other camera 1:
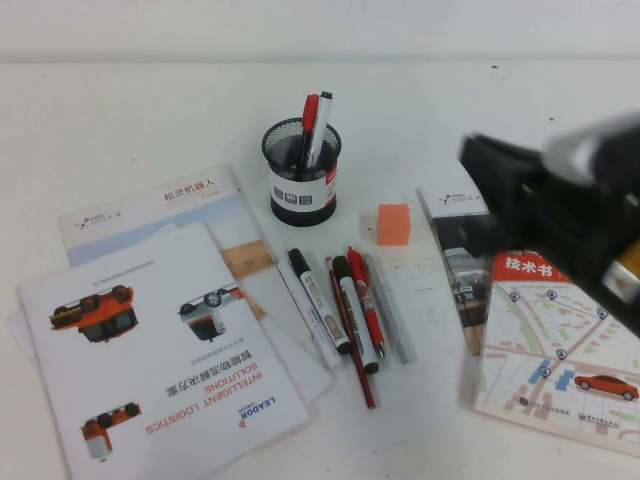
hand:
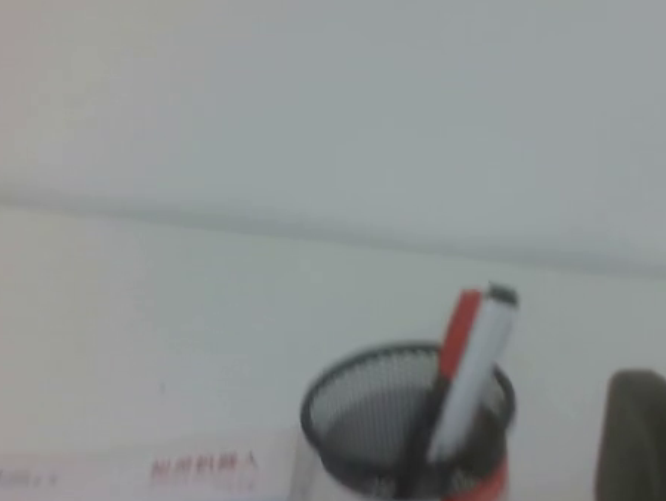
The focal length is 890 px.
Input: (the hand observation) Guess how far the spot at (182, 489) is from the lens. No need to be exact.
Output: 0.49 m
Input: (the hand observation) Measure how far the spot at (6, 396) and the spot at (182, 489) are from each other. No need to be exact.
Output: 0.19 m
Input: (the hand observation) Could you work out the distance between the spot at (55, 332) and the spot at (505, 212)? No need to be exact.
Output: 0.35 m
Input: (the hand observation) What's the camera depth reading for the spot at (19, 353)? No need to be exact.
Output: 0.66 m
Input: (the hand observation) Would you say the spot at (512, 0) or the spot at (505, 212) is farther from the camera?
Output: The spot at (505, 212)
